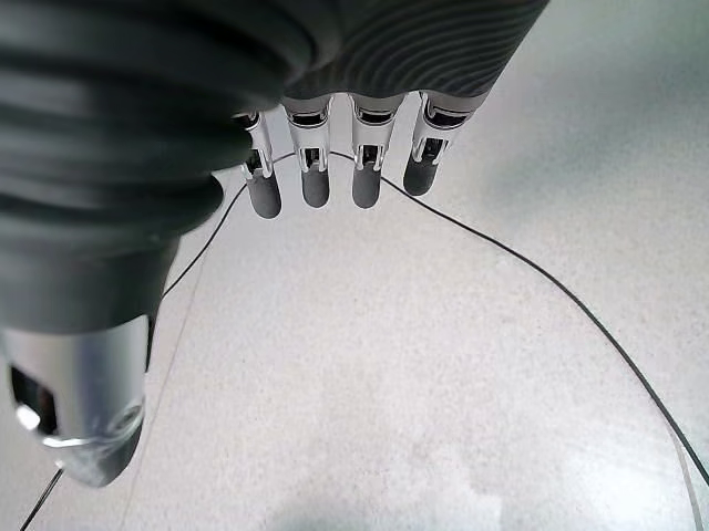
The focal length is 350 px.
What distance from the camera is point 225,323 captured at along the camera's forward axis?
0.674 meters

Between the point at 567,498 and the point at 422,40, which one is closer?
the point at 422,40

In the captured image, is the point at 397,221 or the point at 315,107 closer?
the point at 315,107

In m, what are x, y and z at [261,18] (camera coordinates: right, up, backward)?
(-0.010, 0.037, -0.049)

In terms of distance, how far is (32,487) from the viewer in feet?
2.096

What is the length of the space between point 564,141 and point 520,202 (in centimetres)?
15.3

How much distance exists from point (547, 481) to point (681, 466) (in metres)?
0.136

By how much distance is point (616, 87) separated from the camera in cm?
64.5

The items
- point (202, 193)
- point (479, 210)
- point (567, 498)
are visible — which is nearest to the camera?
point (202, 193)

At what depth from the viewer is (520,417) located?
0.445 metres

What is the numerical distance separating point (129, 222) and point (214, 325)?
672 mm

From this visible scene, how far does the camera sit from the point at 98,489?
0.578 meters

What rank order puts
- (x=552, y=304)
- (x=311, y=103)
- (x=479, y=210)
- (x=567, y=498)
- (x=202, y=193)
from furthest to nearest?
(x=479, y=210), (x=552, y=304), (x=567, y=498), (x=311, y=103), (x=202, y=193)

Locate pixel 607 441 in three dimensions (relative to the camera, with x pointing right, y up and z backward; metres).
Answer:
(0.310, -0.184, -0.404)

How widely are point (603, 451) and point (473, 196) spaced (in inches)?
16.77

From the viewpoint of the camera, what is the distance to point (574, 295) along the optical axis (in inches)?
19.53

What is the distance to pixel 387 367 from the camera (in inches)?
20.86

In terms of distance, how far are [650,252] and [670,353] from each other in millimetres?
146

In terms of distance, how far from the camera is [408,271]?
1.987 feet

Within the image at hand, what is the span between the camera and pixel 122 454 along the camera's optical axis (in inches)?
2.76

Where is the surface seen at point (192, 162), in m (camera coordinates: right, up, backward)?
(-0.022, 0.018, -0.053)

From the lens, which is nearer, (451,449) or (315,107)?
(315,107)

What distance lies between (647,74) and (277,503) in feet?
3.119
